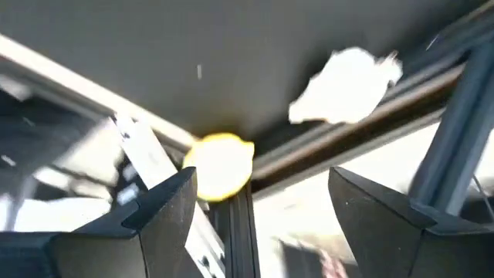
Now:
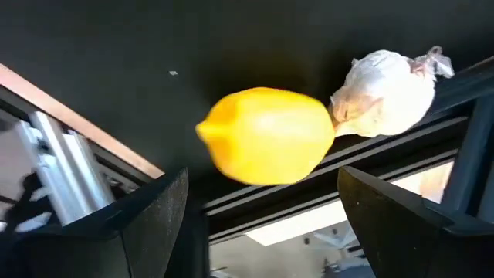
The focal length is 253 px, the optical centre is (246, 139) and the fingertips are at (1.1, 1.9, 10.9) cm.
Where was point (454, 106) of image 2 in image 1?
[446, 60]
